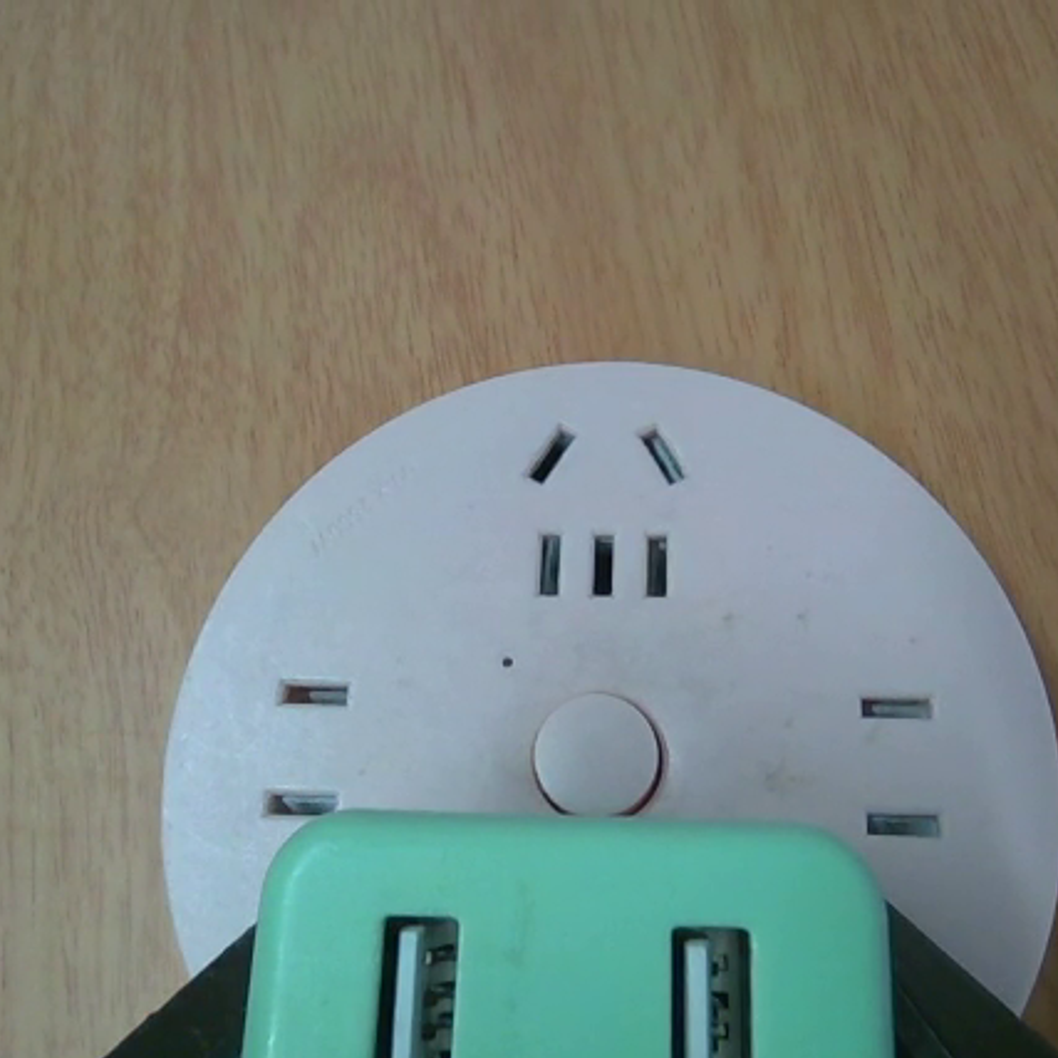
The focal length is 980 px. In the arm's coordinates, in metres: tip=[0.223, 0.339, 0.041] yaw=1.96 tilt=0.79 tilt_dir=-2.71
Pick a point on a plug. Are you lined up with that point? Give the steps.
Plug: pixel (499, 1002)
Where the gripper would land if lowered vertically: (579, 932)
Gap right in the picture: about -0.003 m
Gap up in the picture: about -0.004 m
Picture right, in the arm's axes = (cos(yaw), sin(yaw)) = (cos(1.96), sin(1.96)) = (-0.379, 0.925)
Picture up, in the arm's axes = (-sin(yaw), cos(yaw)) = (-0.925, -0.379)
Move = gap right * picture right + gap up * picture up = -0.003 * (-0.379, 0.925) + (-0.004) * (-0.925, -0.379) = (0.005, -0.001) m
Target = tip + move = (0.223, 0.339) + (0.005, -0.001) = (0.228, 0.338) m
Length of the move = sqrt(0.005^2 + (-0.001)^2) = 0.005 m
Lined up (within 0.02 m)? 0.005 < 0.02, so yes
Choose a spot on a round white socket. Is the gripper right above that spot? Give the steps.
Round white socket: pixel (588, 588)
Where the gripper would land if lowered vertically: (579, 932)
Gap right in the picture: about 0.000 m
Gap up in the picture: about 0.038 m
Picture right, in the arm's axes = (cos(yaw), sin(yaw)) = (cos(1.96), sin(1.96)) = (-0.379, 0.925)
Picture up, in the arm's axes = (-sin(yaw), cos(yaw)) = (-0.925, -0.379)
Move = gap right * picture right + gap up * picture up = 0.000 * (-0.379, 0.925) + 0.038 * (-0.925, -0.379) = (-0.035, -0.014) m
Target = tip + move = (0.223, 0.339) + (-0.035, -0.014) = (0.188, 0.325) m
Length of the move = sqrt((-0.035)^2 + (-0.014)^2) = 0.038 m
Lined up (within 0.02 m)? 0.038 >= 0.02, so no
